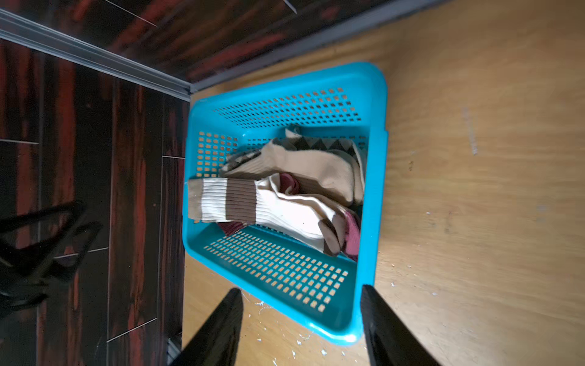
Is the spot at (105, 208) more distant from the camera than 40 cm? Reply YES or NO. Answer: YES
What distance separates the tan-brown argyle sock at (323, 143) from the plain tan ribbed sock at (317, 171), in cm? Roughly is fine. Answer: about 5 cm
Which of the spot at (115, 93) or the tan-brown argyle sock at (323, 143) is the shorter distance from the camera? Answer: the tan-brown argyle sock at (323, 143)
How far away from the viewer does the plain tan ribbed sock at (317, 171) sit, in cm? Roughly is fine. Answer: about 30 cm
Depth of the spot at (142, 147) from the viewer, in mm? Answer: about 551 mm
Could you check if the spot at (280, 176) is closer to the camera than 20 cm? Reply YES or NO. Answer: NO
